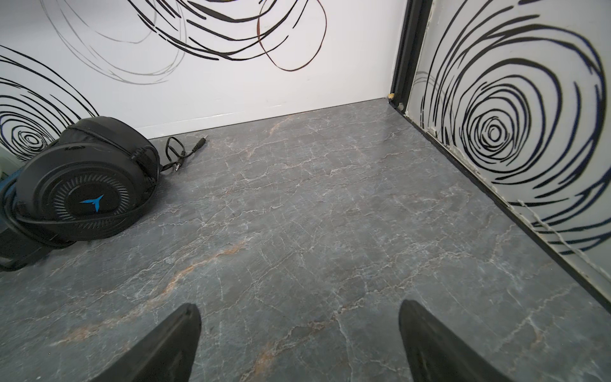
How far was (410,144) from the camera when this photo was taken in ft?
1.033

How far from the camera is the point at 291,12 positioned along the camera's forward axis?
0.360m

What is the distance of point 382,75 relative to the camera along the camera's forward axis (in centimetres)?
43.8

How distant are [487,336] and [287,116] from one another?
0.385 metres

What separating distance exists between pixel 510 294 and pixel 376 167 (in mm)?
172

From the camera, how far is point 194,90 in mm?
414

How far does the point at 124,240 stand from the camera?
0.250 metres

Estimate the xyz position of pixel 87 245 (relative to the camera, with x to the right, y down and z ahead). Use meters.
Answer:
(-0.249, 0.061, 0.251)

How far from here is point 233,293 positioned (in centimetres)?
19.3

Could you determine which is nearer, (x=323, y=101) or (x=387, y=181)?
(x=387, y=181)

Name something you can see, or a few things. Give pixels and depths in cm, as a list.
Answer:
- black headset (83, 198): 21.2 cm

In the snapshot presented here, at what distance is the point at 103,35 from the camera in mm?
351

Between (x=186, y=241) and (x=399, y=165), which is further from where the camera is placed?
(x=399, y=165)

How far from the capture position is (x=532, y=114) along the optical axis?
237 mm

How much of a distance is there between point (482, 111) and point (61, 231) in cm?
51.7

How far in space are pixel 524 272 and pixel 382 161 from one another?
0.171m

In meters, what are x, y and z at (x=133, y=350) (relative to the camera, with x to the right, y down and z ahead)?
(-0.052, 0.048, 0.068)
